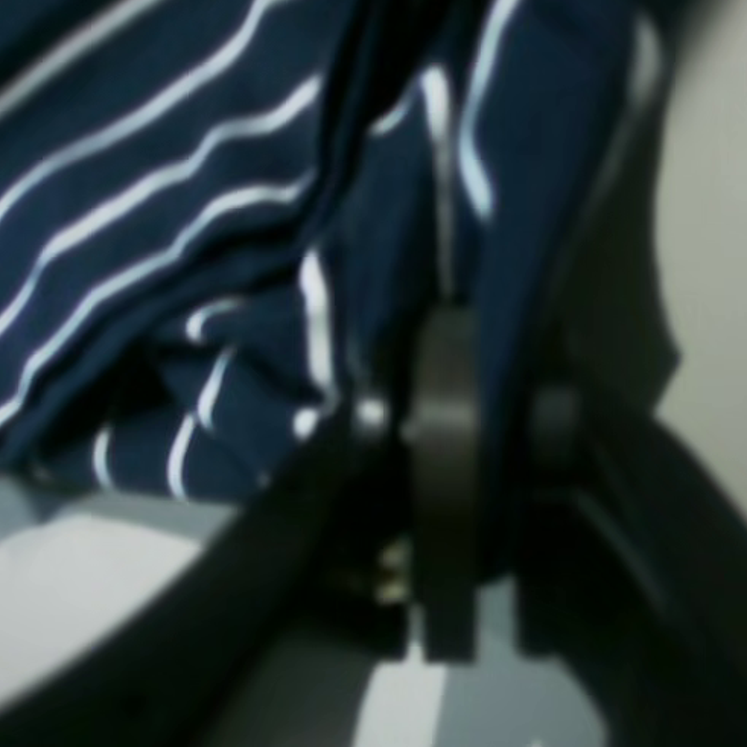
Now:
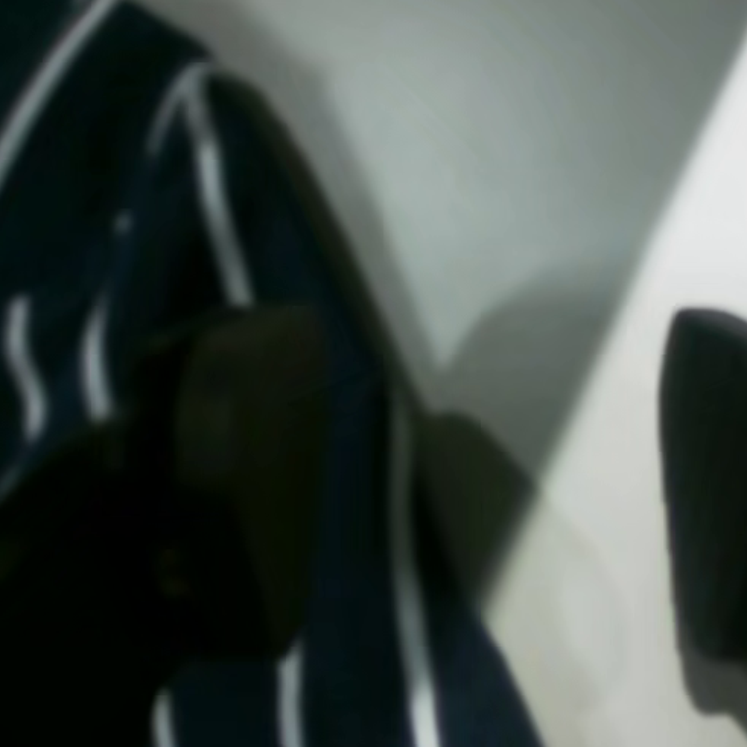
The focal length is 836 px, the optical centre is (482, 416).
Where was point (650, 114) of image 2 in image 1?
out of view
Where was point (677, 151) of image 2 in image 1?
out of view
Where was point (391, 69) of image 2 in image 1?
out of view
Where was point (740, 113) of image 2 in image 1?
out of view
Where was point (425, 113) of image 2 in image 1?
out of view
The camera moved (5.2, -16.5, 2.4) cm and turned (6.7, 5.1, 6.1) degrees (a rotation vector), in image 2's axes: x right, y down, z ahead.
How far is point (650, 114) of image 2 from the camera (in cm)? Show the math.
Same point in image 1: out of view, so can't triangulate
Depth by eye ≈ 12.8 cm
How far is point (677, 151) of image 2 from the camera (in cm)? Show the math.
Same point in image 1: out of view, so can't triangulate
Depth by eye ≈ 12.7 cm
